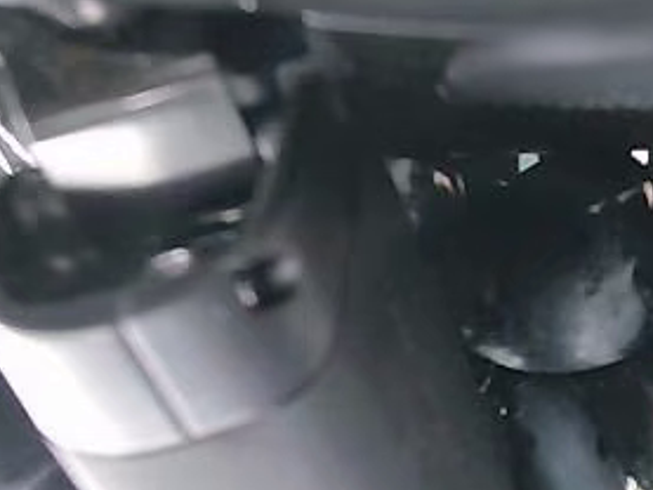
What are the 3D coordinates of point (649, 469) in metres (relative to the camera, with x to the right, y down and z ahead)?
(0.043, 0.030, 0.086)

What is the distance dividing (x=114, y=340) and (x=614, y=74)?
4.4cm

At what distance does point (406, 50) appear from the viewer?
0.202 feet

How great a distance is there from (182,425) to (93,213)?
0.061 ft

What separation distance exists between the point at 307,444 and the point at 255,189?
0.072 feet

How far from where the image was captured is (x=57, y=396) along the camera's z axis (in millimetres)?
61

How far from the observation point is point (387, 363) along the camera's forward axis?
6.7cm

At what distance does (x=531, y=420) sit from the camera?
9.2 cm

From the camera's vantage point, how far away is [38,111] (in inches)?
2.48

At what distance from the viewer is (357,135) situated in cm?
6.7

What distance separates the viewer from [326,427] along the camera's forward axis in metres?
0.063

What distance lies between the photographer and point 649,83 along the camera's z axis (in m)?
0.057

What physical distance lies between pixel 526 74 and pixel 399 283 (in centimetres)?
2.2

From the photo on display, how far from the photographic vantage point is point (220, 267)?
0.057 meters

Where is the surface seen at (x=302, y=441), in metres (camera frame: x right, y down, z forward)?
(-0.002, 0.017, 0.063)

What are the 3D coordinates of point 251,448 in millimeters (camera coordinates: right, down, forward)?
(-7, 18, 63)
